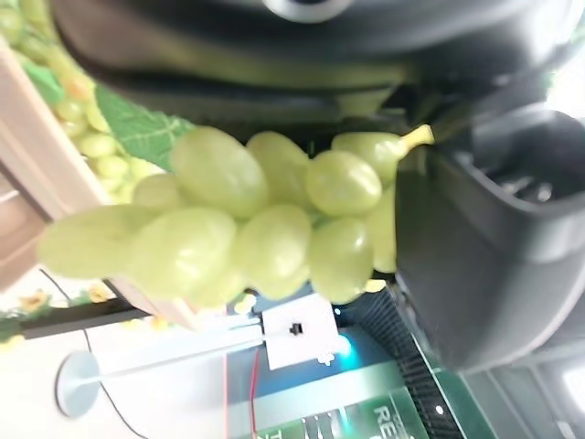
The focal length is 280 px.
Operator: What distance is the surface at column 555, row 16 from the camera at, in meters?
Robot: About 0.042 meters
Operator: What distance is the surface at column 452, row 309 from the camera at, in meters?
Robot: About 0.064 meters
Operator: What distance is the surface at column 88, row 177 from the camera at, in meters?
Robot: About 0.259 meters
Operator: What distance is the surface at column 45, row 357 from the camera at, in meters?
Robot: About 1.026 meters
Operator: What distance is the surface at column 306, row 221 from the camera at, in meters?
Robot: About 0.075 meters
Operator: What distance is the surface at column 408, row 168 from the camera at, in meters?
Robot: About 0.062 meters
